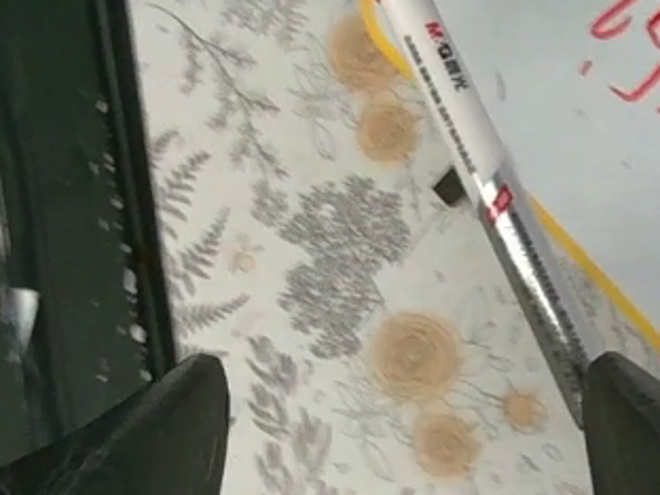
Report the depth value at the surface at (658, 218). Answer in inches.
13.7 in or so.
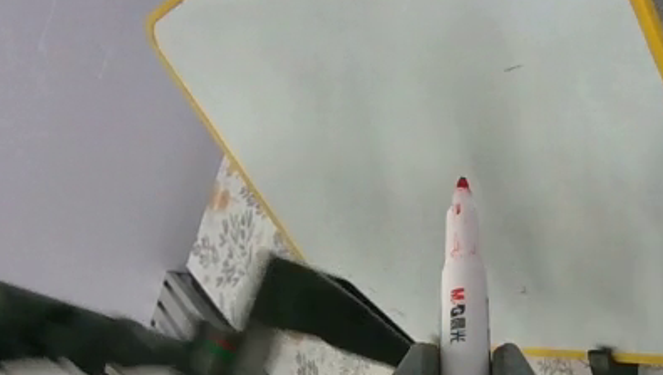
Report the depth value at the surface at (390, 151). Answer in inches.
15.9 in or so.
